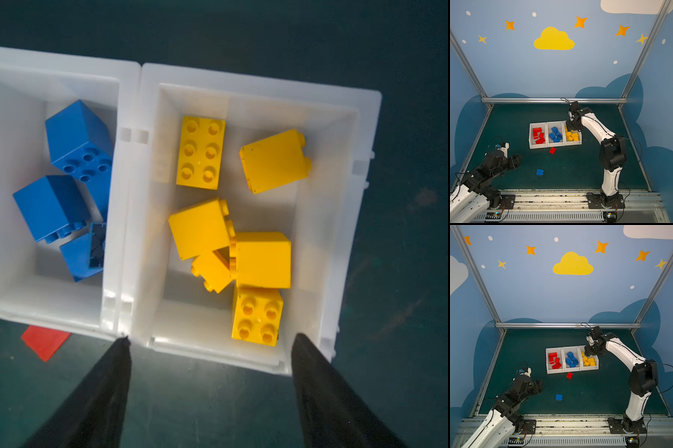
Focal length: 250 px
Which way, and how far, should the hand shift sideways to be centered on the yellow bin @ (365, 116)? Report lengths in mm. right 81
Report the distance the yellow bin @ (365, 116) lies ahead of the fingertips along the gripper's heading. Report lengths in mm. 67
